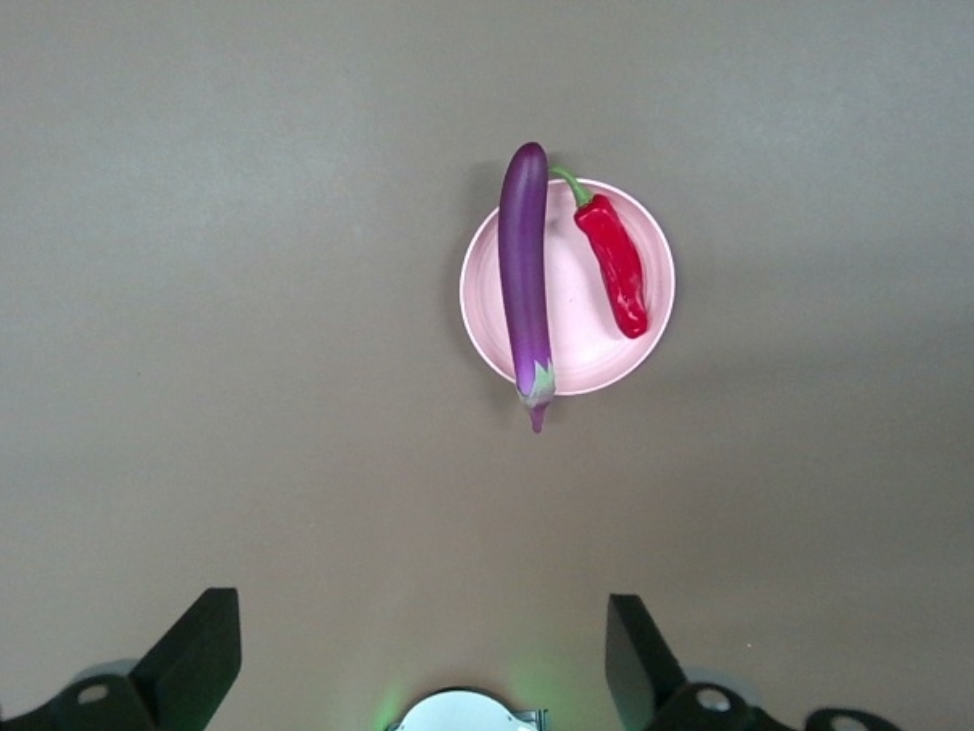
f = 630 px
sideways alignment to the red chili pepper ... 12.4cm right.
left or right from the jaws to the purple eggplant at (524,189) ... Right.
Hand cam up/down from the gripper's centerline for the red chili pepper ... Up.
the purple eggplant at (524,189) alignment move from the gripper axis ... 6.0cm right, 19.9cm up.
